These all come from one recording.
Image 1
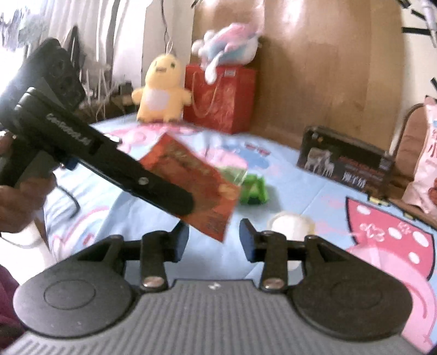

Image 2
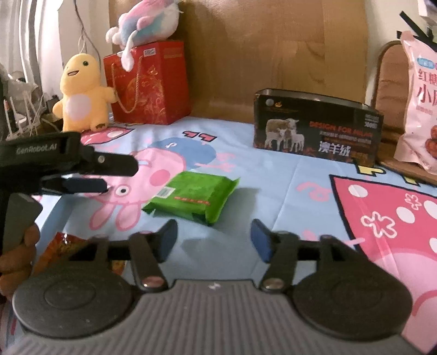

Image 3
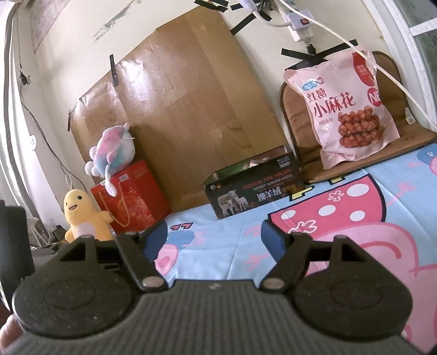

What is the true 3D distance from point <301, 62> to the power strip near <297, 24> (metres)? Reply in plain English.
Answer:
roughly 0.103 m
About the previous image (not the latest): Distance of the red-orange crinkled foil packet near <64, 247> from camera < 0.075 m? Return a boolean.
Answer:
false
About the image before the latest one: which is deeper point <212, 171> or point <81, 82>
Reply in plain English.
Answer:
point <81, 82>
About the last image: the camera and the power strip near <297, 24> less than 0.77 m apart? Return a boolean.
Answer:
true
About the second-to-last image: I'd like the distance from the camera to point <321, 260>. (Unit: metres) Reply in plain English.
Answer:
Maybe 0.065 m.
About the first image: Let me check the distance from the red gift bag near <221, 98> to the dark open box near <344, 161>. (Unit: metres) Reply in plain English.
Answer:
The distance is about 0.360 m.
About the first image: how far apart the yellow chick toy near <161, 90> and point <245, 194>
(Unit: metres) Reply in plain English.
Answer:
Roughly 0.440 m.
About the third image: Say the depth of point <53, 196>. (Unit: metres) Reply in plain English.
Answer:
Close to 0.695 m.
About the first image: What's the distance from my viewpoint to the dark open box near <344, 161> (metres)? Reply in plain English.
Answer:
It's 0.323 m away.
